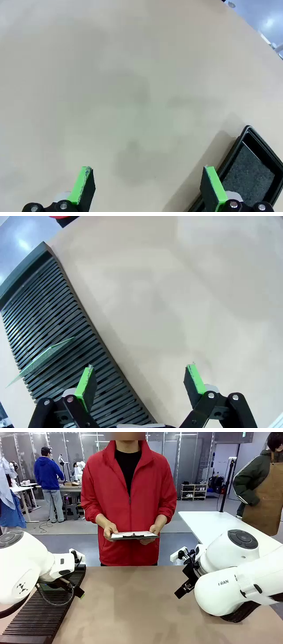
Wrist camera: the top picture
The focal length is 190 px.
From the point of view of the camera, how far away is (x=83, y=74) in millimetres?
259

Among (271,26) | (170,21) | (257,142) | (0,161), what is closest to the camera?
(0,161)

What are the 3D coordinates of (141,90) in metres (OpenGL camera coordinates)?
(0.000, 0.022, -0.268)

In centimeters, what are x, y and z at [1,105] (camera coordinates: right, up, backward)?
(-20.7, 0.3, -23.2)

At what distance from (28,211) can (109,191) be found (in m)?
0.165

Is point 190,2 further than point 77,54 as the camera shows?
Yes

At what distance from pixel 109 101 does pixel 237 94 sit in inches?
8.04

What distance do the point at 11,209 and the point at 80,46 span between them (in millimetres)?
263

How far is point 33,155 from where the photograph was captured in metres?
0.227

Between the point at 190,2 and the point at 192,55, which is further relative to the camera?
the point at 190,2

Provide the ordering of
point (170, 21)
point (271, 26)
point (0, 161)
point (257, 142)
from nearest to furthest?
point (0, 161) → point (257, 142) → point (170, 21) → point (271, 26)

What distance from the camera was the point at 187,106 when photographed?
0.273 m

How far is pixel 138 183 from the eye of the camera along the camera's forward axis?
0.242 m

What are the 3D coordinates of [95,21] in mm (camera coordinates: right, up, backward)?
(-72, 134, -278)

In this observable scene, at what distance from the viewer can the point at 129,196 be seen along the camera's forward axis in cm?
23.7

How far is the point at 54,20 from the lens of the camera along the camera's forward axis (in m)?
0.269

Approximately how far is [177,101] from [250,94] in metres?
0.140

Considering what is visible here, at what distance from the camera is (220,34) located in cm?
31.1

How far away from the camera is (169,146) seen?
0.258 meters

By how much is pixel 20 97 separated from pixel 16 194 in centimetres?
13.9

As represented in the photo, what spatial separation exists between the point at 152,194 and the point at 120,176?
5.1 cm

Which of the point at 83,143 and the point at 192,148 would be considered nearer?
the point at 83,143

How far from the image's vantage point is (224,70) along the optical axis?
29.7cm
